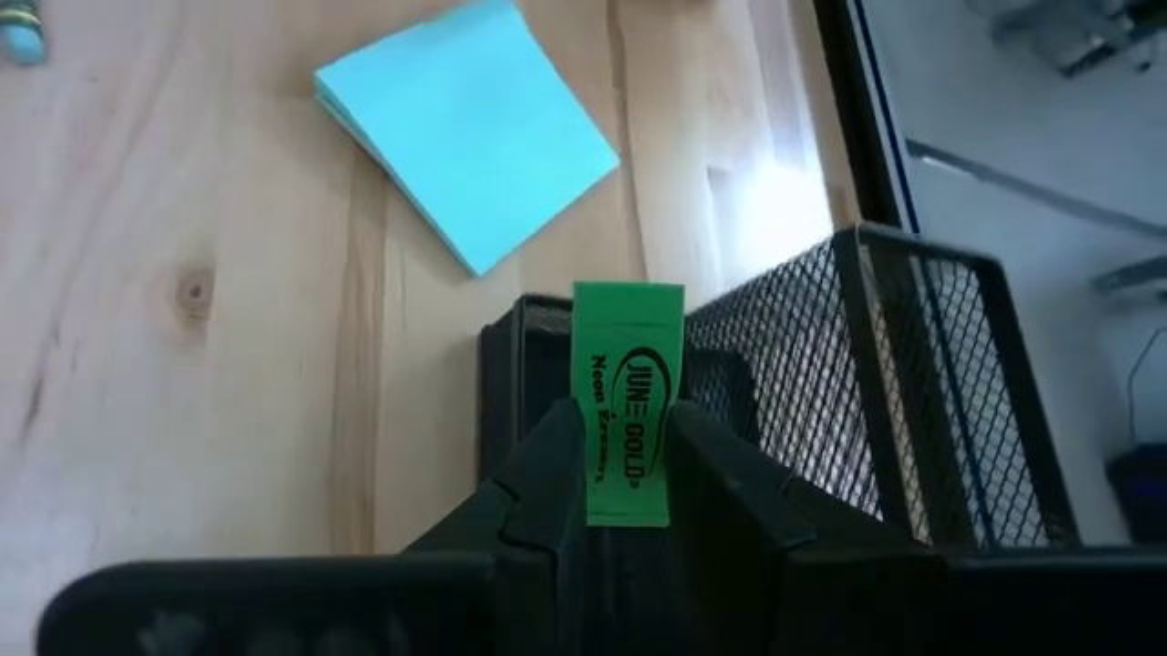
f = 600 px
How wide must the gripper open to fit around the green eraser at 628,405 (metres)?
Around 0.016 metres.

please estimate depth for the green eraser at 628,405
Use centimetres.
Around 10.3 centimetres.

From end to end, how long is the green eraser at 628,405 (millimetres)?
Around 45 millimetres.

